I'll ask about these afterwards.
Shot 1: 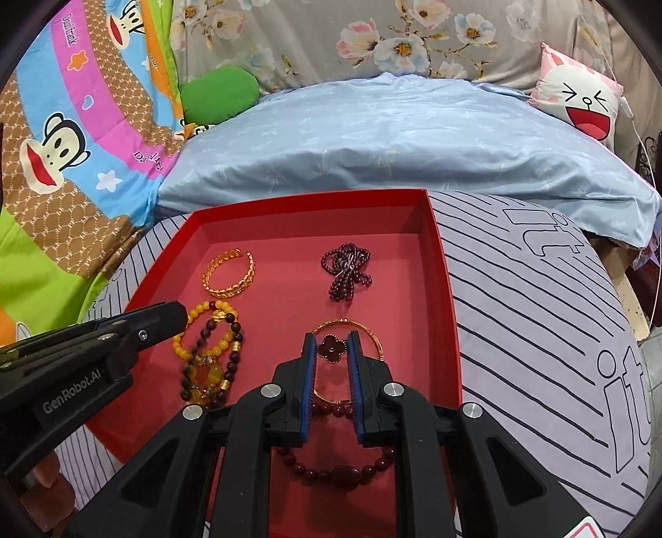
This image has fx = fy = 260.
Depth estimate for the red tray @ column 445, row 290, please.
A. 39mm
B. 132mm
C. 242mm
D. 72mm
B
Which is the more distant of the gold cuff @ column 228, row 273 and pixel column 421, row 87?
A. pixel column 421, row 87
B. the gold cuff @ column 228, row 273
A
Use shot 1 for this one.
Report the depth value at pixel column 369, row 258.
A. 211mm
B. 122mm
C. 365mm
A
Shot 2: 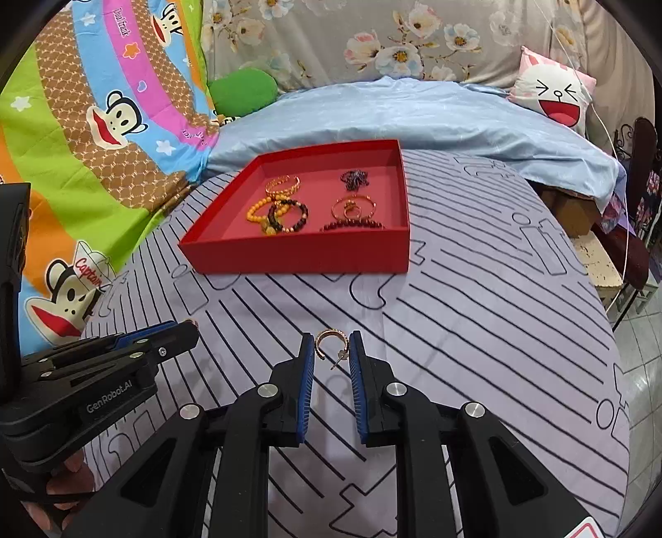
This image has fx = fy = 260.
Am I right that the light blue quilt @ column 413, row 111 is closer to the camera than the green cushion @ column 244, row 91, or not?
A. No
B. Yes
B
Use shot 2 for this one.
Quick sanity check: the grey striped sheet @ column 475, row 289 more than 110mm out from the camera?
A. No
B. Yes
B
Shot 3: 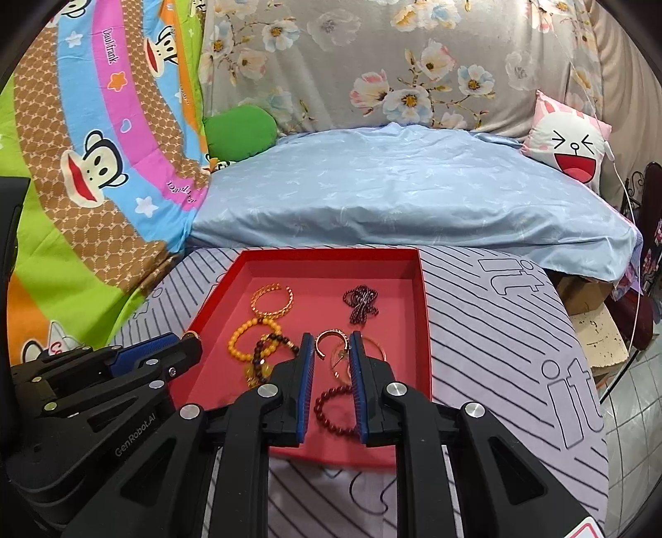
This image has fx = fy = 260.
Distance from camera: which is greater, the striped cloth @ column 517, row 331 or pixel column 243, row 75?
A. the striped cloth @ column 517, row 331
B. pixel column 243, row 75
B
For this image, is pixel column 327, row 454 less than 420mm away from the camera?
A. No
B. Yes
B
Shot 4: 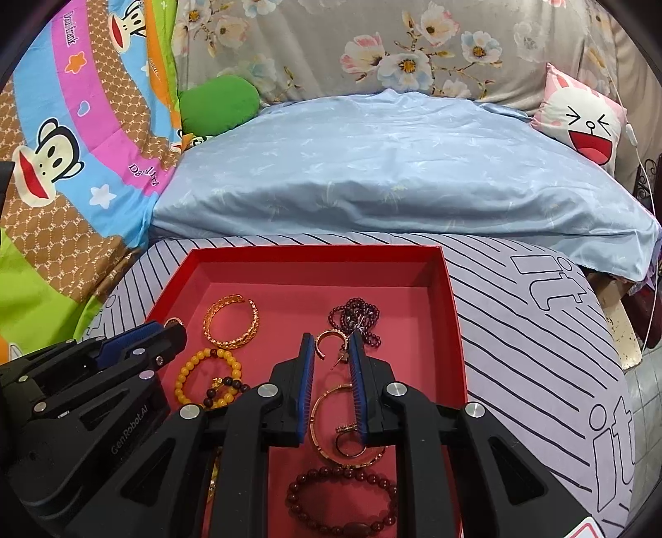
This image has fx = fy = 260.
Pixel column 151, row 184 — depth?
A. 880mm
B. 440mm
B
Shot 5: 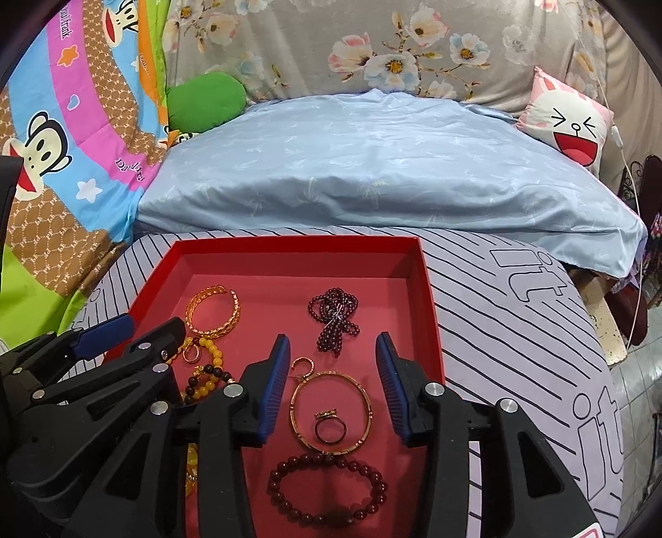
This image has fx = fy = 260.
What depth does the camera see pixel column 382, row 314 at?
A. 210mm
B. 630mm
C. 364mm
A
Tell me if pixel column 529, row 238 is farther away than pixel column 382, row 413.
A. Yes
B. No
A
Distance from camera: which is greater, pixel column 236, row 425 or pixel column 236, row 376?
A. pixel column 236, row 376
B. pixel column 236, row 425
A
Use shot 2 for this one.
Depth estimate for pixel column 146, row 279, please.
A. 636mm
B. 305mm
B
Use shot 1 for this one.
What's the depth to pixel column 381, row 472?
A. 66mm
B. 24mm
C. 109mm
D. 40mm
C
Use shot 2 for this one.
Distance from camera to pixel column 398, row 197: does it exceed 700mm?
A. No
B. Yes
A
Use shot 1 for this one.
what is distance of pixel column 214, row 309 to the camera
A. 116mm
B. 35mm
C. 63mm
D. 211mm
D
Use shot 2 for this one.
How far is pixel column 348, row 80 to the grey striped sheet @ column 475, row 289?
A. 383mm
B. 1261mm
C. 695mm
B
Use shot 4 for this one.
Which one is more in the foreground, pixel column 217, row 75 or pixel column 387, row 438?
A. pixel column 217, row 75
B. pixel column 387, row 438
B
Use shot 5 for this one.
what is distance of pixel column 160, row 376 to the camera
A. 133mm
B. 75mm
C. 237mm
B
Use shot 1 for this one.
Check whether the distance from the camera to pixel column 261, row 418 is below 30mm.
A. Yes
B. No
B
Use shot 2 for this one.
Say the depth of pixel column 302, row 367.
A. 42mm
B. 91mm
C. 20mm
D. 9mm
B
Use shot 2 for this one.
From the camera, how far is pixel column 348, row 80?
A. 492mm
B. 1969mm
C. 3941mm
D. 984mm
D
